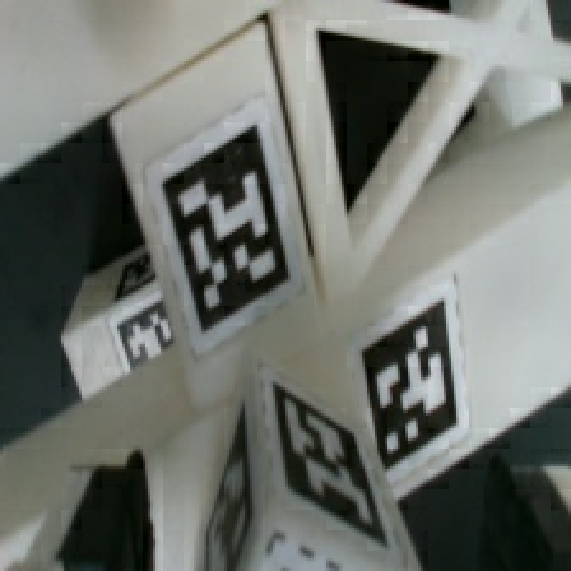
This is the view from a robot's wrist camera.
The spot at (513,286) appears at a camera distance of 0.10 metres.
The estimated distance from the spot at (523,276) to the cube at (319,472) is 0.06 metres.
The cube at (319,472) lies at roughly 0.07 metres from the camera.
